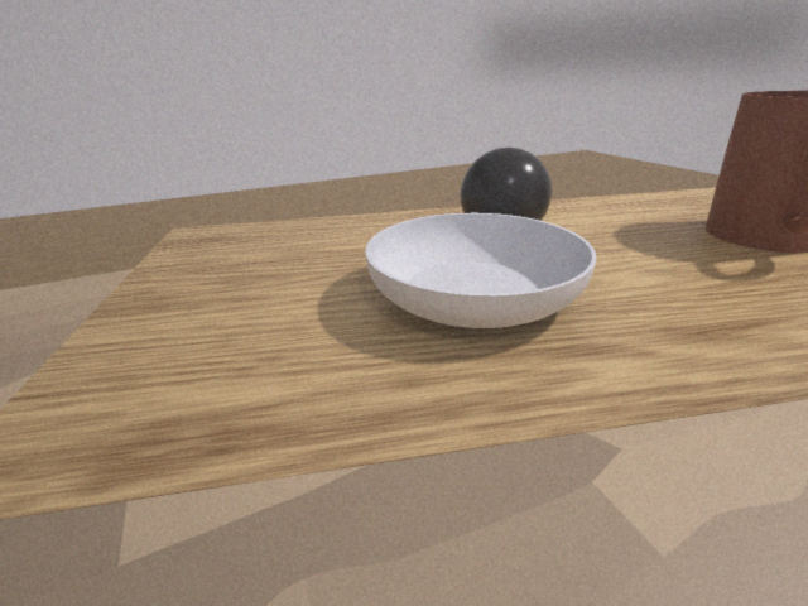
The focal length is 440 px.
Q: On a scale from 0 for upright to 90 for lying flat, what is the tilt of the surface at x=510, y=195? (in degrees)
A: roughly 13°
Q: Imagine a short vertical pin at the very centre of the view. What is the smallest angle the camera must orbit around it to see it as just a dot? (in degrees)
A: roughly 62°
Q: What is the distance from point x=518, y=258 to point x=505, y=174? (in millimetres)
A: roughly 62mm
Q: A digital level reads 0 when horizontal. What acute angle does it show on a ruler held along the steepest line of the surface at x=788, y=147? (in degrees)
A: roughly 89°
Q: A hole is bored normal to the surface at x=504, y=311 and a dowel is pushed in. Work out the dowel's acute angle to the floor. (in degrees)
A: roughly 14°
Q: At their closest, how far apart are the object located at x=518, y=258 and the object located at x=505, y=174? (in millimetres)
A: roughly 8mm
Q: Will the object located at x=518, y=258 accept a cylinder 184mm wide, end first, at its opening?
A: no
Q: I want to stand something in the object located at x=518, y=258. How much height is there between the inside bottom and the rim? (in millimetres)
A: roughly 29mm
